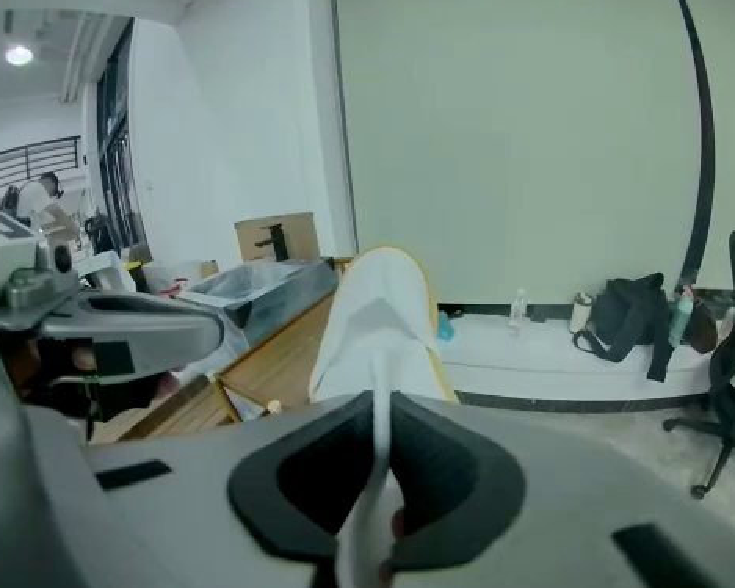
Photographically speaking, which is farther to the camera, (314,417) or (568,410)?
(568,410)

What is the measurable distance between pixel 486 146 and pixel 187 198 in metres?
1.922

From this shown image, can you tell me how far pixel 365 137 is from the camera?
94.0 centimetres

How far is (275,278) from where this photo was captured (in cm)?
106.9

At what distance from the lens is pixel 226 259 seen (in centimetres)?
145.4

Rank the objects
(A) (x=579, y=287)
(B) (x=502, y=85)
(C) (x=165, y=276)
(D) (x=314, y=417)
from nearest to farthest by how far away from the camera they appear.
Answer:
1. (D) (x=314, y=417)
2. (B) (x=502, y=85)
3. (A) (x=579, y=287)
4. (C) (x=165, y=276)

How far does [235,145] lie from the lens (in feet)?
3.469

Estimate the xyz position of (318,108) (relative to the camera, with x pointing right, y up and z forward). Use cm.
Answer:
(-21.5, 77.0, 81.3)

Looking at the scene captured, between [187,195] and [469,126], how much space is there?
6.070 ft

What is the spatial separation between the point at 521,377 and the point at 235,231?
1.722 m

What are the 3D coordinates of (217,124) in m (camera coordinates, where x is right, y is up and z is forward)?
(-0.900, 0.966, 1.055)

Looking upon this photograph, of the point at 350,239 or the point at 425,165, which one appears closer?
the point at 425,165

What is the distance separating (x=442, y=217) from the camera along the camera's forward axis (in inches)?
37.93

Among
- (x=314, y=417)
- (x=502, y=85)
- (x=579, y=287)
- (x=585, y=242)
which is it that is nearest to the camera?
(x=314, y=417)

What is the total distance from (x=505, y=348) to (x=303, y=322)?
842 millimetres

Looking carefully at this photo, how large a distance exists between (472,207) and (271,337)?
3.021 feet

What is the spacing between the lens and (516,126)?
68.4 centimetres

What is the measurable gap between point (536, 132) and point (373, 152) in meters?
0.698

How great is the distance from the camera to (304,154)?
906 millimetres

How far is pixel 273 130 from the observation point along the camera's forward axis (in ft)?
3.065

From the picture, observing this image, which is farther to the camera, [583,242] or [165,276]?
[165,276]

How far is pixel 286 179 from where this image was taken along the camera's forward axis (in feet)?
3.326

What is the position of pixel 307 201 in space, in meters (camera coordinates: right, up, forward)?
(-0.275, 0.418, 1.010)
